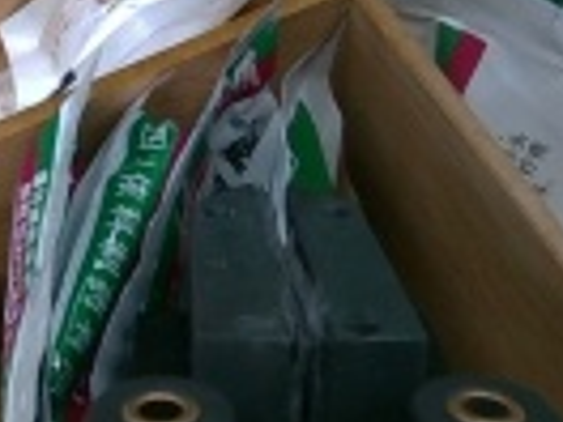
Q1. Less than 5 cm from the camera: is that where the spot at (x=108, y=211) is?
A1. Nope.

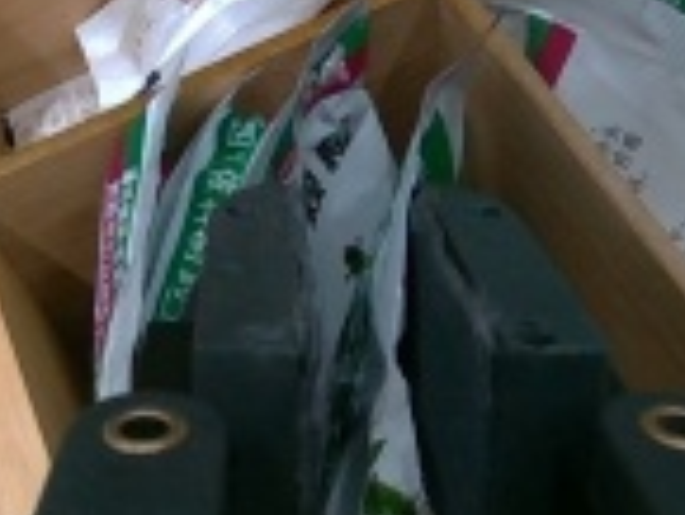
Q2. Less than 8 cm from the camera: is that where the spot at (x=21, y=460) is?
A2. Nope.

